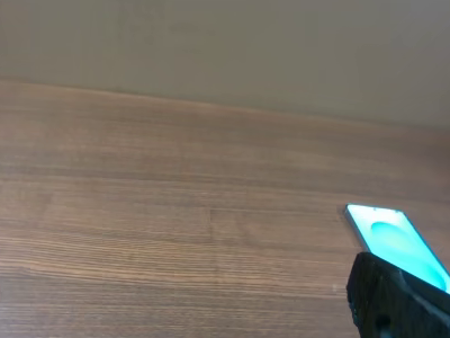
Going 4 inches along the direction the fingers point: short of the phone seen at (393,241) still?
yes
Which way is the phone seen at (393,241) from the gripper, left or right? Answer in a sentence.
The phone seen at (393,241) lies to the gripper's right.
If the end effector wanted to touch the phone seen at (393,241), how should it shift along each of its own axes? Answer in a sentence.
The fingertips will meet the phone seen at (393,241) after a gripper-frame move of 8.9 inches right, 7.2 inches down and 8.7 inches forward.
